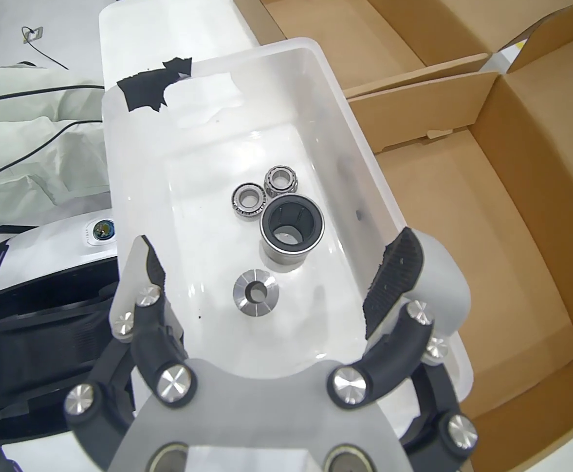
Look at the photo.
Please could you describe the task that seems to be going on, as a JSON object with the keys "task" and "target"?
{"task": "picking parts from a bin", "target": "round metal parts"}
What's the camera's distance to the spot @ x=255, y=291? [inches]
7.6 inches
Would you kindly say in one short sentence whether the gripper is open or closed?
The gripper is open.
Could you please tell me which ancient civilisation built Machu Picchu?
The Inca
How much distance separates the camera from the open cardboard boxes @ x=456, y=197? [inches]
10.4 inches
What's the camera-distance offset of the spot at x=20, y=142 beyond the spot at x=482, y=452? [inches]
8.0 inches
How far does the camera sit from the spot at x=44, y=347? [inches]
16.9 inches
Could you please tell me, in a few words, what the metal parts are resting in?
A white plastic bin
